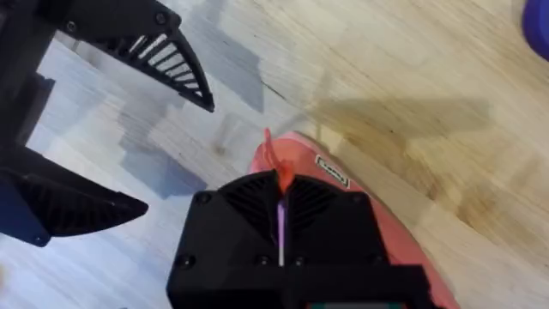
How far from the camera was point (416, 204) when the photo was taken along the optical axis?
1.021ft

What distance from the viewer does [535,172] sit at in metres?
0.294

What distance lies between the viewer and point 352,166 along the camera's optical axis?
31.5 centimetres

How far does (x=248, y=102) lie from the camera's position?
0.323m

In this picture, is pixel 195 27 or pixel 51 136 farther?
pixel 51 136

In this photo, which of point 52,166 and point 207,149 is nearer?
point 52,166

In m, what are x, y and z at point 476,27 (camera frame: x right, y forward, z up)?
(0.183, 0.289, 0.113)

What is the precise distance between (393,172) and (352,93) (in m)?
0.087

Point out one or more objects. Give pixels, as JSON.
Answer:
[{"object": "bag", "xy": [343, 175]}]

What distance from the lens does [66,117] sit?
0.352m

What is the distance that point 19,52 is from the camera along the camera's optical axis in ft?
0.509

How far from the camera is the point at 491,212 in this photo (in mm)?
303

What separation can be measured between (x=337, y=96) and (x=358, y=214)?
18.6cm

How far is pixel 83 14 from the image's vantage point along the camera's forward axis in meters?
0.162

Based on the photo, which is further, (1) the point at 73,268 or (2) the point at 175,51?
(1) the point at 73,268

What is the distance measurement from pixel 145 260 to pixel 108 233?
0.172ft

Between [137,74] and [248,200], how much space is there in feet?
0.787

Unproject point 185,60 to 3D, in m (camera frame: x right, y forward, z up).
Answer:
(-0.055, 0.186, 0.053)
